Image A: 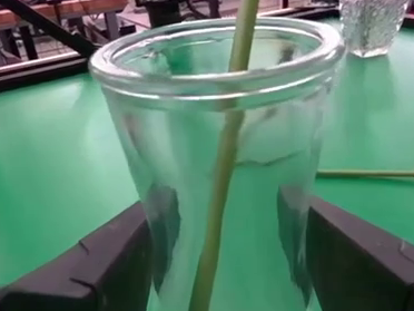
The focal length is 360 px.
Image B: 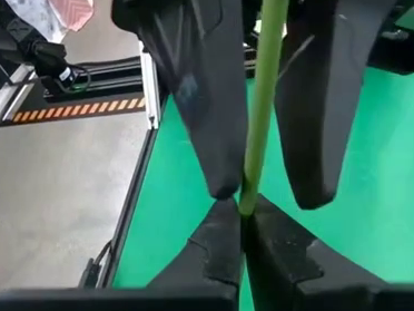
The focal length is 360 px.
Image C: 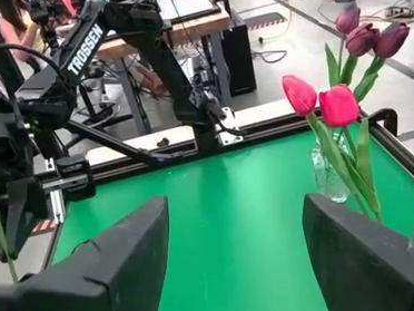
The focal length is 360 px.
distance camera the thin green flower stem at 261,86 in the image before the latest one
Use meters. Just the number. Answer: 0.085
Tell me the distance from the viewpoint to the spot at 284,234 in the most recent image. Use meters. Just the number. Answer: 0.665
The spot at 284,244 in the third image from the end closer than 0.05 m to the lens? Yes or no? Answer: No.
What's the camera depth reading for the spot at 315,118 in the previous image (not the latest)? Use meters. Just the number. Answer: 0.091
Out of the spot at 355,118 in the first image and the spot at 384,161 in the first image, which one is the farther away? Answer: spot at 355,118 in the first image
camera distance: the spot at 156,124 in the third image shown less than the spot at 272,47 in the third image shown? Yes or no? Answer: Yes.
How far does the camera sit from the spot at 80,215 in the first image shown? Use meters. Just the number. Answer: 0.279
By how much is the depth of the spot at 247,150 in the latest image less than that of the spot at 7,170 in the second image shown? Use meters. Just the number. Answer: 1.316
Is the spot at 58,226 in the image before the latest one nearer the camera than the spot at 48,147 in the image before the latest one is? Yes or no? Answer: Yes.
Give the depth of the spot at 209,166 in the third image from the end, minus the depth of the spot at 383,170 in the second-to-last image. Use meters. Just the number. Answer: -0.402
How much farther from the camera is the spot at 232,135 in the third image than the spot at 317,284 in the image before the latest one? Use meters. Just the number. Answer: 0.873
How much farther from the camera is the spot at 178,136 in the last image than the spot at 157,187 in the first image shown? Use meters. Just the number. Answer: 0.931
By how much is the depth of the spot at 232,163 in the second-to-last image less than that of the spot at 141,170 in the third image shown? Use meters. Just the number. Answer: 0.841
